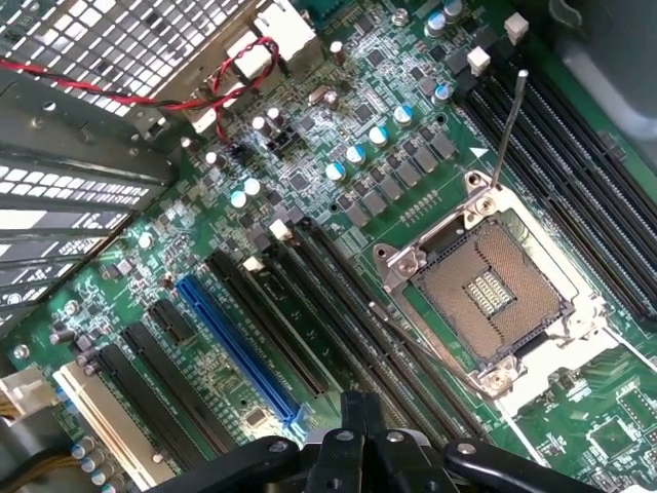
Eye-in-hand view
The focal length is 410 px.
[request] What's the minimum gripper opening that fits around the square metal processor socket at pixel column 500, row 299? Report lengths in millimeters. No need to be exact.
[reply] 49
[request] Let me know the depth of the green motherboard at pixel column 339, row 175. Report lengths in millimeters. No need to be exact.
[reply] 193
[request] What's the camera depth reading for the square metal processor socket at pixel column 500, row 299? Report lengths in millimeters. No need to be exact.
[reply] 197
